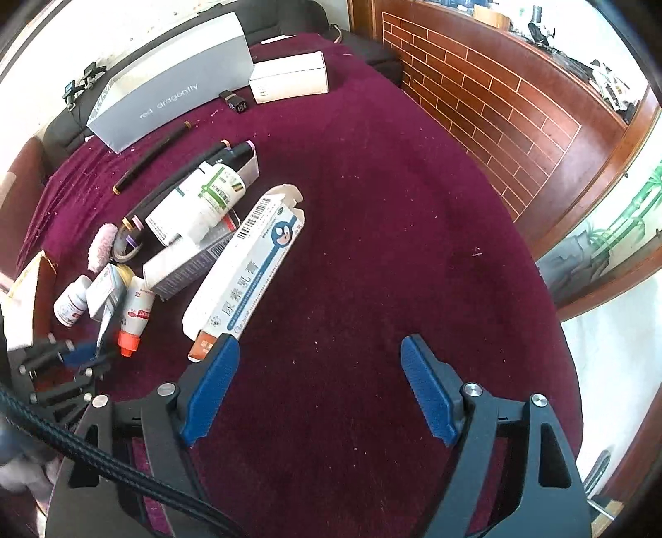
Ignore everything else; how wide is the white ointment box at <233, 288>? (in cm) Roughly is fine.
4
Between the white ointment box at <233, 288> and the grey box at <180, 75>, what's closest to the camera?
white ointment box
